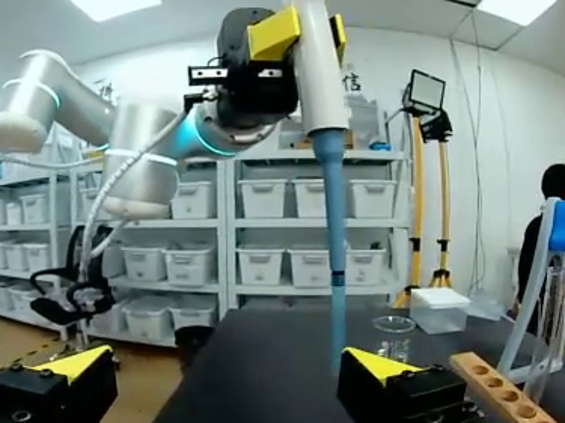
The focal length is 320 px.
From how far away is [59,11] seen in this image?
1.679 meters

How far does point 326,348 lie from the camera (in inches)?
21.03

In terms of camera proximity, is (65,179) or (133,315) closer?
(133,315)

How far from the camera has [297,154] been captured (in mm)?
1912

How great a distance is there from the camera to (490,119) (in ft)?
7.889

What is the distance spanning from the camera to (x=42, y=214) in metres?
2.006

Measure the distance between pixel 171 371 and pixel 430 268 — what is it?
2071 millimetres

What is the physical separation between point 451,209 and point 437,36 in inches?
63.90

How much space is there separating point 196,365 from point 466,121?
9.311 ft

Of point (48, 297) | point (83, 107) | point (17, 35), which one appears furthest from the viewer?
point (17, 35)

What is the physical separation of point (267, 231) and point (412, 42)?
2.147 m

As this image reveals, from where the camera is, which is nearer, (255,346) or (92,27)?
(255,346)

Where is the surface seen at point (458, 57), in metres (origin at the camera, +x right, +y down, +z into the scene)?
(1.716, -1.458, 2.417)

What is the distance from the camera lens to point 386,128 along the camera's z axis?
7.781 ft

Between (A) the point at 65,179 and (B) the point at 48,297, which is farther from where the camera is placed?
(A) the point at 65,179

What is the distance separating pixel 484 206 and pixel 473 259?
459mm

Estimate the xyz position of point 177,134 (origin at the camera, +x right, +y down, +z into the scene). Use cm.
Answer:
(-14.0, -10.7, 40.7)

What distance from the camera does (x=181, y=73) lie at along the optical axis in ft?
8.183

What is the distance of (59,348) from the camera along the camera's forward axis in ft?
5.799

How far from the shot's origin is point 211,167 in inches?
90.47

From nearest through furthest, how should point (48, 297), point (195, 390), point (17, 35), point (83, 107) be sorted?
point (195, 390) → point (83, 107) → point (48, 297) → point (17, 35)

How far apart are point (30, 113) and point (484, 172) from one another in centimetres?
298.8

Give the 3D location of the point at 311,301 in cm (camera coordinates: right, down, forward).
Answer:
(20.8, 61.7, 213.4)
